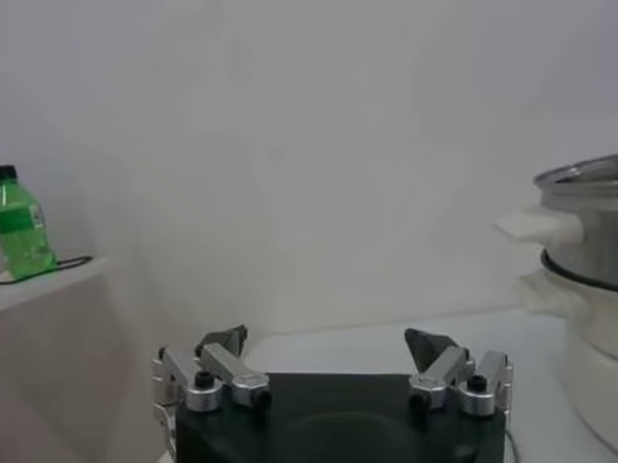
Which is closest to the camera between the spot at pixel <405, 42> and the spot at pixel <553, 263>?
spot at pixel <553, 263>
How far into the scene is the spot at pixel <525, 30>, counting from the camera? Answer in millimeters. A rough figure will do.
566
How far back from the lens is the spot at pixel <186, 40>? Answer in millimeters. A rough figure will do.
704
